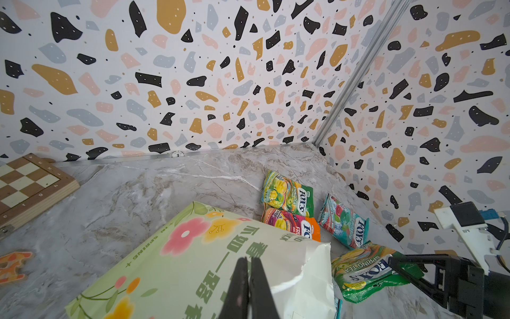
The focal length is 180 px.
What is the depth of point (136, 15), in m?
0.324
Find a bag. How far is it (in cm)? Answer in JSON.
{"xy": [339, 221], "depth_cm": 50.6}
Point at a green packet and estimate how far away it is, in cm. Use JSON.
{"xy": [362, 271], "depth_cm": 32.3}
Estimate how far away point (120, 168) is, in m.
0.455
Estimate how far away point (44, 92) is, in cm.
34.0
